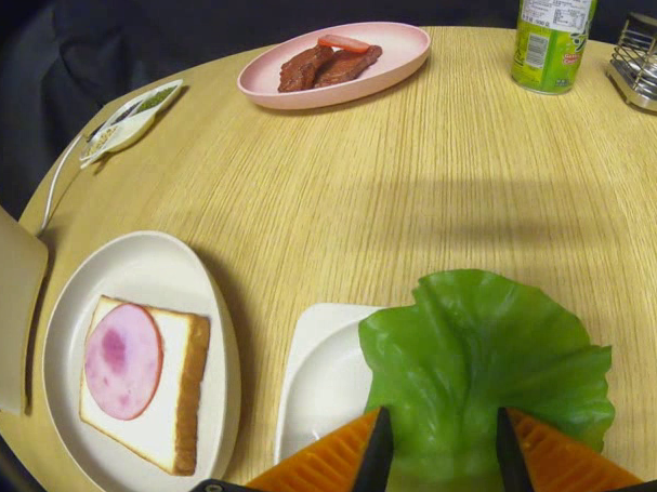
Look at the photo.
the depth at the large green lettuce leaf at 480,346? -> ~13.6 cm.
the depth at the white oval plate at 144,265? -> ~24.6 cm.
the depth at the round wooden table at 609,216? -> ~17.0 cm.
